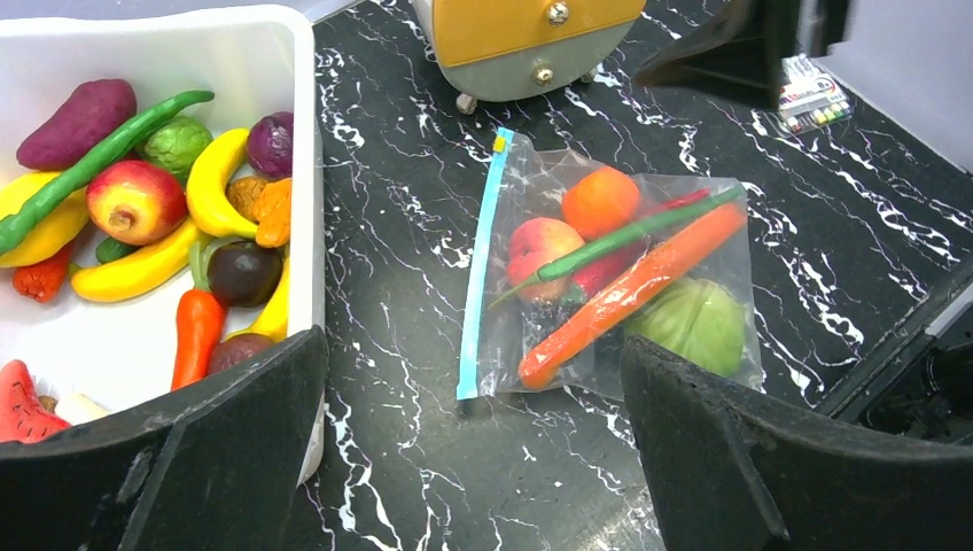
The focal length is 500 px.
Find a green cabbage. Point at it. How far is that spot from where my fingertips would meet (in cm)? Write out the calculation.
Where the fingertips would meet: at (470, 343), depth ≈ 14.9 cm
Green cabbage: at (694, 318), depth ≈ 39.9 cm
Forward = object depth - fingertip depth = 39.9 - 14.9 = 25.0 cm
Right of the fingertips ≈ 17.7 cm
Down from the fingertips ≈ 1.2 cm
Total distance = √(forward² + right² + down²) = √(25.0² + 17.7² + 1.2²) = 30.7 cm
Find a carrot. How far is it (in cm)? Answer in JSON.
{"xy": [680, 253], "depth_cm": 39.5}
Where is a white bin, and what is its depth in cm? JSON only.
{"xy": [95, 349], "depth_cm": 44.9}
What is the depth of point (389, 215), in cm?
52.3
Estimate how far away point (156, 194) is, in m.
0.426
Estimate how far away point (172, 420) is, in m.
0.080
